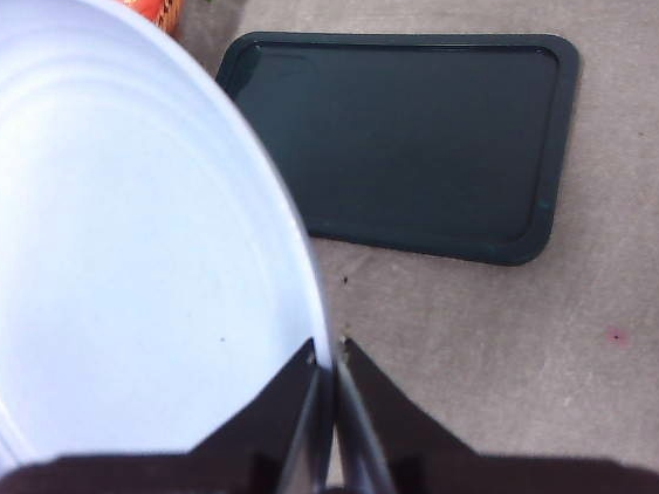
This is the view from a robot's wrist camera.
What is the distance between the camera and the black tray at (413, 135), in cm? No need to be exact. Approx. 37 cm
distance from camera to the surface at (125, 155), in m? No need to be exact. Approx. 0.16 m
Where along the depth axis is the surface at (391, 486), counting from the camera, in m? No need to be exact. Approx. 0.07 m
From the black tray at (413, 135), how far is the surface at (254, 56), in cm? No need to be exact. Approx. 16 cm
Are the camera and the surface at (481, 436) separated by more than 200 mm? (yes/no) Yes
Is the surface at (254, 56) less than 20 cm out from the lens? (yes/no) No
